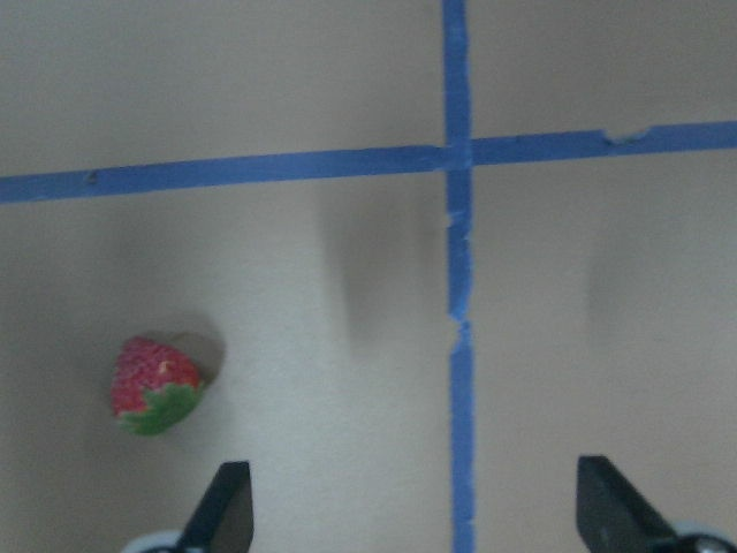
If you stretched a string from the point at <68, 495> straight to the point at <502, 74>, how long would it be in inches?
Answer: 9.6 in
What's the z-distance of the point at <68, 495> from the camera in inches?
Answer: 8.8 in
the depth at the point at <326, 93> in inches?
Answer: 7.7 in
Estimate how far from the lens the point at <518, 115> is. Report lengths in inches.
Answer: 7.8 in
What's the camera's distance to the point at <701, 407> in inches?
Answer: 8.5 in
